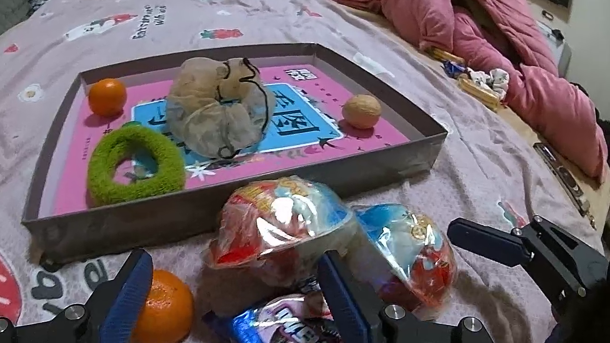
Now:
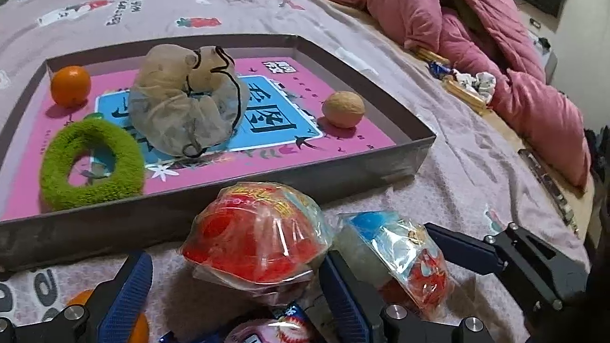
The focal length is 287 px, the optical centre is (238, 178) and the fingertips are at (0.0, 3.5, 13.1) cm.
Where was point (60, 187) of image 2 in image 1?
[110, 185]
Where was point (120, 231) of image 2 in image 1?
[164, 223]
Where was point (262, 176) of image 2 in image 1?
[288, 173]
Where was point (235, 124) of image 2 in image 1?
[264, 128]
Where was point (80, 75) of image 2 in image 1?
[116, 87]
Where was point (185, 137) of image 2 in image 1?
[220, 141]
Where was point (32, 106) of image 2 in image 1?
[71, 116]
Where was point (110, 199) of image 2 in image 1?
[156, 194]
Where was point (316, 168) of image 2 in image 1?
[336, 164]
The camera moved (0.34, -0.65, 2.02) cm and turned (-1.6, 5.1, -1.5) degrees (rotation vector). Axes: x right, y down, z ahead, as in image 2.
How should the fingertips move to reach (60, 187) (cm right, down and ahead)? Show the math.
Same point in image 1: (110, 185)
Lens distortion: too large to triangulate
Depth ≈ 12.5 cm
Right of the camera ≈ -9.0 cm
Down from the camera ≈ 0.4 cm
Offset = (right, down, depth) - fingertips = (-9.0, 0.4, 12.5) - (0.0, 3.5, 13.1) = (-9.0, -3.1, -0.6) cm
Between the fingers? no
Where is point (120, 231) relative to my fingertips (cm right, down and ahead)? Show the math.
Same point in image 1: (164, 223)
Lens distortion: too large to triangulate
Depth ≈ 12.3 cm
Right of the camera ≈ -5.4 cm
Down from the camera ≈ 2.4 cm
Offset = (right, down, depth) - fingertips = (-5.4, 2.4, 12.3) - (0.0, 3.5, 13.1) = (-5.4, -1.1, -0.8) cm
Between the fingers? no
